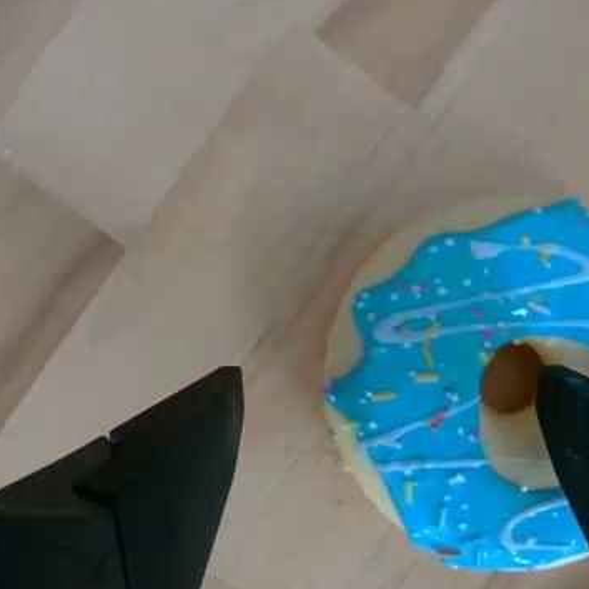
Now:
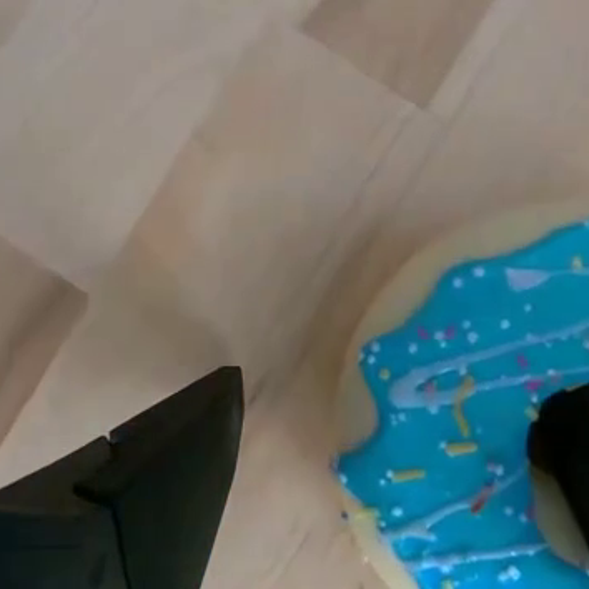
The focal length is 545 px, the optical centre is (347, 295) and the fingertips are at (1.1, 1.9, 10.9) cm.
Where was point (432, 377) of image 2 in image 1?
[407, 320]
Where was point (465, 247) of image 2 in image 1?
[441, 223]
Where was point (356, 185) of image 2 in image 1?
[355, 171]
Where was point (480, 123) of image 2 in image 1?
[460, 125]
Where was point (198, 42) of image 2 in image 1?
[229, 41]
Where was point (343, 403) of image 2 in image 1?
[336, 339]
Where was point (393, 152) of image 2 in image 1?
[386, 144]
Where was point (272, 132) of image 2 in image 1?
[287, 121]
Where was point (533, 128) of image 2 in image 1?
[503, 132]
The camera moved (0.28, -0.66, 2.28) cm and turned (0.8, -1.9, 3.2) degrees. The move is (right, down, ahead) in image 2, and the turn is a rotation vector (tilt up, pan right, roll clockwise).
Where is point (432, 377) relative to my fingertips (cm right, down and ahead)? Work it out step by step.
In image 1: (407, 320)
Lens distortion: small
Without the rotation = (407, 320) rotated by (-0.8, 1.9, -3.2) degrees = (427, 324)
Disparity in y = 324 - 377 = -53 px
Pixels from centre = 324 - 295 = 29 px
Depth = (focal length * move down - pixels from centre * move ahead) / disparity = (545 * (-0.66) - 29 * 2.28) / (-53) = (-359.7 - 66.12) / (-53) = -425.82 / (-53) = 8.0 cm
Right of the camera = (x - centre x) * depth / focal length = (432 - 347) * 8.0 / 545 = 1.2 cm
Down from the camera = (y - centre y) * depth / focal length = (377 - 295) * 8.0 / 545 = 1.2 cm
From the fingertips = (right, down, depth) - fingertips = (1.2, 1.2, 8.0) - (1.1, 1.9, 10.9) = (0.1, -0.7, -2.9) cm
Between the fingers? maybe
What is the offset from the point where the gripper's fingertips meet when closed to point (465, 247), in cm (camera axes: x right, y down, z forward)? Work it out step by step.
In image 1: (441, 223)
Lens distortion: small
Without the rotation = (441, 223) rotated by (-0.8, 1.9, -3.2) degrees = (456, 225)
Disparity in y = 225 - 247 = -22 px
Pixels from centre = 225 - 295 = -70 px
Depth = (focal length * move down - pixels from centre * move ahead) / disparity = (545 * (-0.66) - (-70) * 2.28) / (-22) = (-359.7 - (-159.6)) / (-22) = -200.1 / (-22) = 9.1 cm
Right of the camera = (x - centre x) * depth / focal length = (465 - 347) * 9.1 / 545 = 2.0 cm
Down from the camera = (y - centre y) * depth / focal length = (247 - 295) * 9.1 / 545 = -0.8 cm
From the fingertips = (right, down, depth) - fingertips = (2.0, -0.8, 9.1) - (1.1, 1.9, 10.9) = (0.9, -2.7, -1.8) cm
Between the fingers? no
